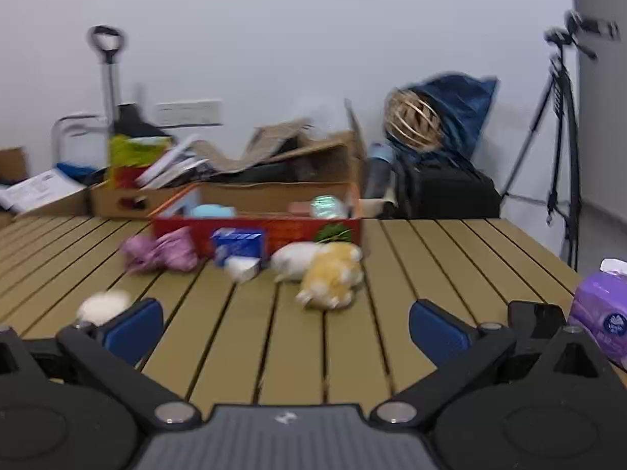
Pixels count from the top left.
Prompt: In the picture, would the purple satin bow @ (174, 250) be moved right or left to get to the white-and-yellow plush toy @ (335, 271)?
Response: right

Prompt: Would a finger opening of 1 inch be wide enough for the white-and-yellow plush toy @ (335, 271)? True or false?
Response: false

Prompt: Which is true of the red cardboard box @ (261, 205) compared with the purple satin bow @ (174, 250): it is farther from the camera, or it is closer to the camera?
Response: farther

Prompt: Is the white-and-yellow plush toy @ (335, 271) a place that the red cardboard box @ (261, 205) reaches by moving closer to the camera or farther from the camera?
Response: closer

